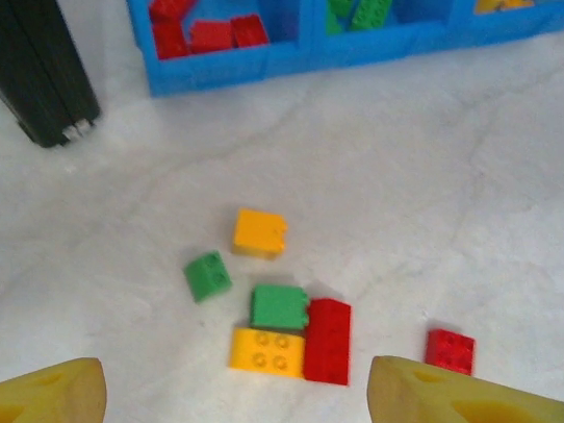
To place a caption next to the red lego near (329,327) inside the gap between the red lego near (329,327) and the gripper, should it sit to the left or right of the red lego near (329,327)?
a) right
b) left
b)
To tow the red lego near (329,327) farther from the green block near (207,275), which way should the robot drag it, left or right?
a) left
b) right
b)
